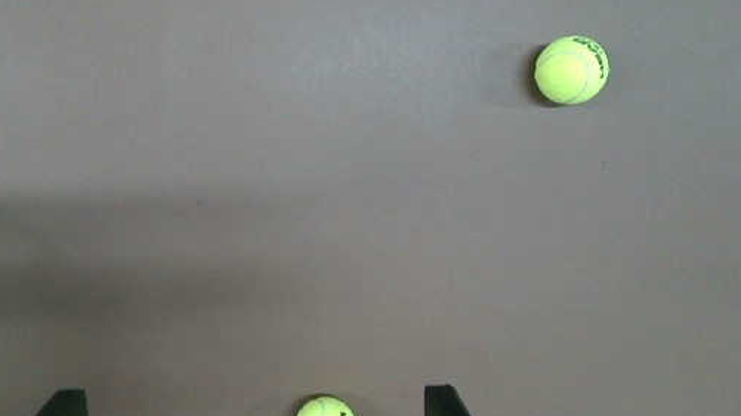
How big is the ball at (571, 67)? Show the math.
True size ≈ 6.6 cm
Edges: (571, 36), (571, 104)
Size in pixels = 104 - 36 = 68 px
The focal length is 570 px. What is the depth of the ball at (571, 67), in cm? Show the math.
Distance from the camera = focal length × true size / size in pixels = 570 × 6.6 / 68 = 55.3 cm
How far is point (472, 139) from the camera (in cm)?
61.3
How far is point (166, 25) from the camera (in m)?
0.591
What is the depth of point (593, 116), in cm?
61.1
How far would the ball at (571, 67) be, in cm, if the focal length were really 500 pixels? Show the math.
Distance from the camera = focal length × true size / size in pixels = 500 × 6.6 / 68 = 48.5 cm
